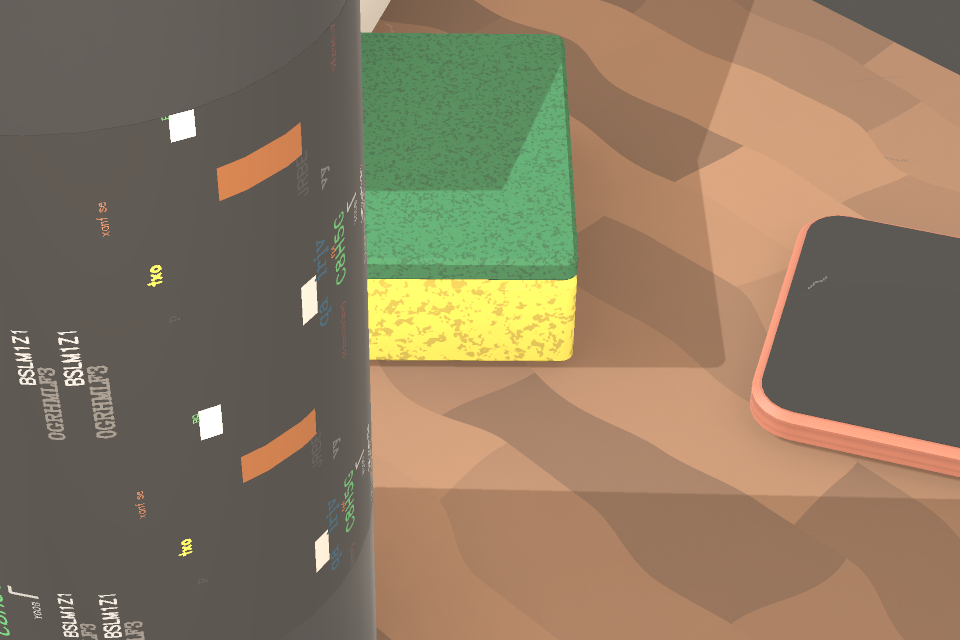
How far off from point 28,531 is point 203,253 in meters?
0.061

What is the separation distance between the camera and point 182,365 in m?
0.313

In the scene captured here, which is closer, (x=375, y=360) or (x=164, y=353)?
(x=164, y=353)

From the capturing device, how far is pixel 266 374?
0.325 m

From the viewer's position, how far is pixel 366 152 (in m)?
0.487

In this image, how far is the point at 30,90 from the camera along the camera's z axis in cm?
27.6

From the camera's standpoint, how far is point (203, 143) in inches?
11.43

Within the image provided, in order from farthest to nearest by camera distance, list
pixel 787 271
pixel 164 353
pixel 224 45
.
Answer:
pixel 787 271 → pixel 164 353 → pixel 224 45

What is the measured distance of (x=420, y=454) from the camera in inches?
17.97

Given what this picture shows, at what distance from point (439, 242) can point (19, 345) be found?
6.63 inches

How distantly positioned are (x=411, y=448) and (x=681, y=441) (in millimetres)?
59

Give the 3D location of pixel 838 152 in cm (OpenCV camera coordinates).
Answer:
(9.2, -4.3, 54.2)

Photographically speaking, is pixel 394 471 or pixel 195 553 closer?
pixel 195 553

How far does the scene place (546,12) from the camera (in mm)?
590

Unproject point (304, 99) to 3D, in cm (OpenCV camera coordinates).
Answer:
(-2.5, -3.2, 30.2)

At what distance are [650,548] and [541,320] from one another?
0.201 ft

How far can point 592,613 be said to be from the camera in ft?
1.388

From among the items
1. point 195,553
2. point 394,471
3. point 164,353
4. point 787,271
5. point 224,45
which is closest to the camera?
point 224,45

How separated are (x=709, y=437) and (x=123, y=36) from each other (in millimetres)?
220

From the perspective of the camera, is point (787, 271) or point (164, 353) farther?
point (787, 271)

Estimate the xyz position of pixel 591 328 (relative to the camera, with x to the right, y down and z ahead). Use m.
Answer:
(0.026, 0.002, 0.488)

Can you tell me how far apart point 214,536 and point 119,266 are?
0.060m

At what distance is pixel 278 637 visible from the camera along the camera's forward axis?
36.4cm
